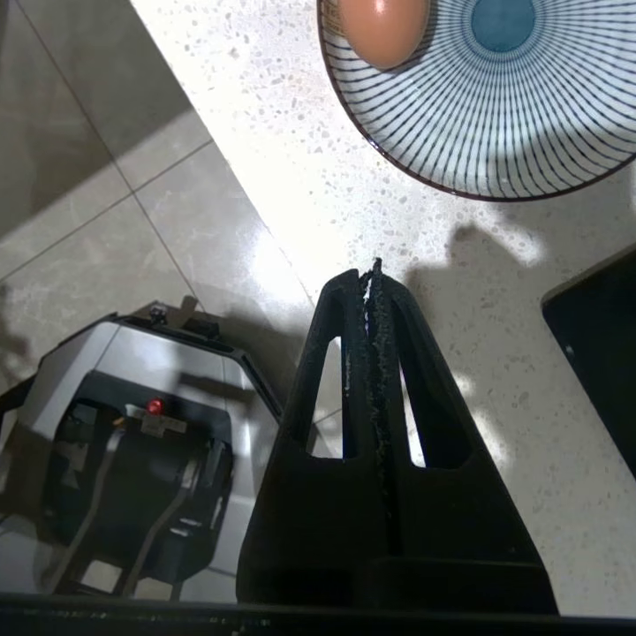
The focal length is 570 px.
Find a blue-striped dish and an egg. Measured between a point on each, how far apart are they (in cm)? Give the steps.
Blue-striped dish: pixel (543, 85), depth ~ 26.9 cm
Egg: pixel (374, 29), depth ~ 24.8 cm
Difference across the image ~ 8.4 cm
Depth difference = 26.9 - 24.8 = 2.1 cm
Distance = sqrt(difference across the image**2 + depth difference**2) = sqrt(8.4**2 + 2.1**2) = 8.7 cm
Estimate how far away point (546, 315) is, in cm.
27.8
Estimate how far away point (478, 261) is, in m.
0.286
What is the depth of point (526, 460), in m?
0.301
